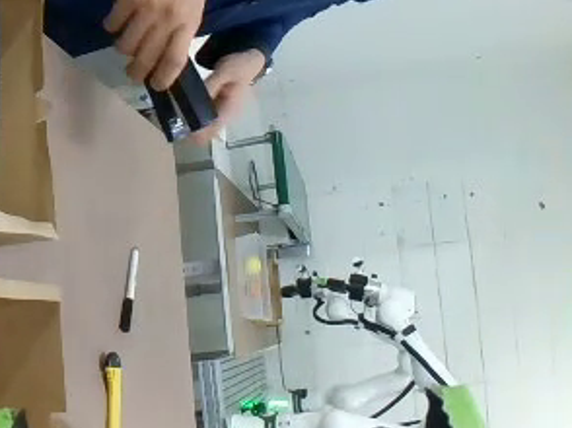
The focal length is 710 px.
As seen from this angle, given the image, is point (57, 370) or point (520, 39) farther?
point (520, 39)

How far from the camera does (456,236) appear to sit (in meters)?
3.725

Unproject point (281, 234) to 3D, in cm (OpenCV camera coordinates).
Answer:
(-1.7, 7.8, 268.6)

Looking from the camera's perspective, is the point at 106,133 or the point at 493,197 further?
the point at 493,197

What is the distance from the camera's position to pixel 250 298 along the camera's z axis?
2253 mm

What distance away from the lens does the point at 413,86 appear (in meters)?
3.834

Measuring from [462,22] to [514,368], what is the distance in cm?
182.1

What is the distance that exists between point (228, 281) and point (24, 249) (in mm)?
1415

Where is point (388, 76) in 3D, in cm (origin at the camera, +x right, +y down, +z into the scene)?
(57.5, -75.9, 385.5)

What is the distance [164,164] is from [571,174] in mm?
3073

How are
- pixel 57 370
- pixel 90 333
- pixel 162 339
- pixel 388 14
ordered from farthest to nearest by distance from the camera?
pixel 388 14, pixel 162 339, pixel 90 333, pixel 57 370

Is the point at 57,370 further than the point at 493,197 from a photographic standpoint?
No

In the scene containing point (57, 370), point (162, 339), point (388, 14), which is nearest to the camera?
point (57, 370)

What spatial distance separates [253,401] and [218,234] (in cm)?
74.6

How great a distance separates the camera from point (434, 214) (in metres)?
3.751

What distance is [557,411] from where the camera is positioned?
3526mm

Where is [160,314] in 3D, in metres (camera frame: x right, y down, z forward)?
(-0.196, 0.158, 1.088)

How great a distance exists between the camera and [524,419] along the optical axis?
3.546 metres

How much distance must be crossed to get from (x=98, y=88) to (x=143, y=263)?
27.0 cm

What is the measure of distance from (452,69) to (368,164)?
723 millimetres

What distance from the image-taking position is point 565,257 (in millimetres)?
3641

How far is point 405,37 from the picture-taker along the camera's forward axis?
3542 mm

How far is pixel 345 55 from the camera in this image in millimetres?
3675
